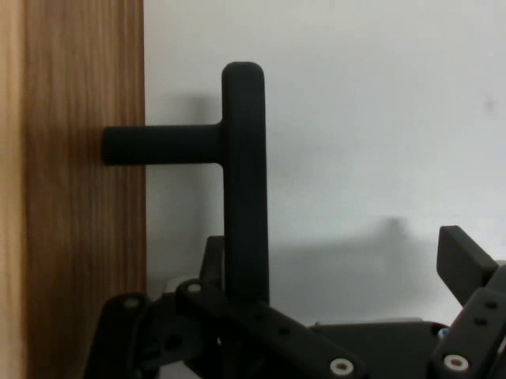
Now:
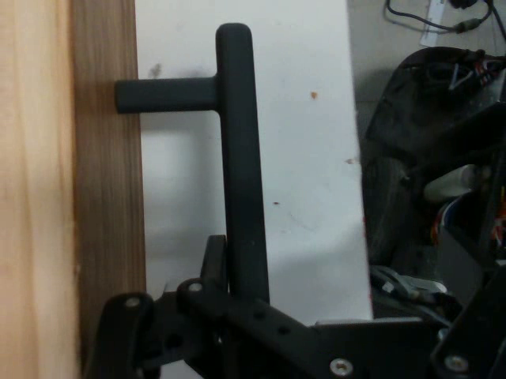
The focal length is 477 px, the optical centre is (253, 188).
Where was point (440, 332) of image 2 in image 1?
on the gripper
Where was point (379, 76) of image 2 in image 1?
out of view
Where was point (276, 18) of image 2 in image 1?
out of view
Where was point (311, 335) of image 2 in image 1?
on the gripper
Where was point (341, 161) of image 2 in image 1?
out of view
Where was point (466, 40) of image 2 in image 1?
out of view
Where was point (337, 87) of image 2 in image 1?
out of view
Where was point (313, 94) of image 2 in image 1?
out of view
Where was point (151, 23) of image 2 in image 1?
out of view
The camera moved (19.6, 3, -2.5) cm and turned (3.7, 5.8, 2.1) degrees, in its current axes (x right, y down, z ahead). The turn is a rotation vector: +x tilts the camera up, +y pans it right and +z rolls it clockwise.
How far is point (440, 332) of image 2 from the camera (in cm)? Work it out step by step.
Match in image 1: it moves with the camera, so can't triangulate
Estimated depth ≈ 11.5 cm
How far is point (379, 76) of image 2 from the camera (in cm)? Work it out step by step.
Match in image 1: out of view, so can't triangulate
Estimated depth ≈ 70.8 cm
